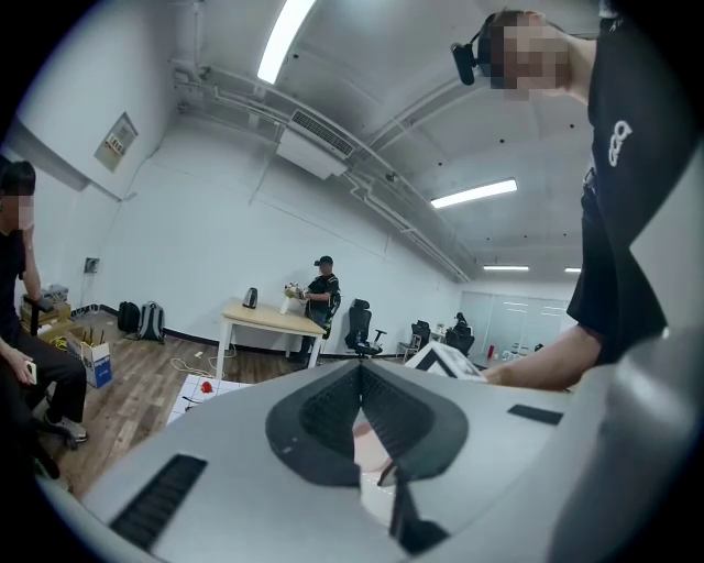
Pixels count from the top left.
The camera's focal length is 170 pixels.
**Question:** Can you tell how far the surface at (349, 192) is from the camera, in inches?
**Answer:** about 114.0 in

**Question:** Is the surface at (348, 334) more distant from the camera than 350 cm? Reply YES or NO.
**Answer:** NO

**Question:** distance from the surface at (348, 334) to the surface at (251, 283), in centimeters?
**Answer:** about 175.7 cm

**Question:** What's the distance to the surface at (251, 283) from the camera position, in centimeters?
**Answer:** about 208.8 cm

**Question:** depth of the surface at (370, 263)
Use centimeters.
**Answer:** about 322.1 cm

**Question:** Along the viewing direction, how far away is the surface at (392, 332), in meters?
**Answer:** about 3.663 m

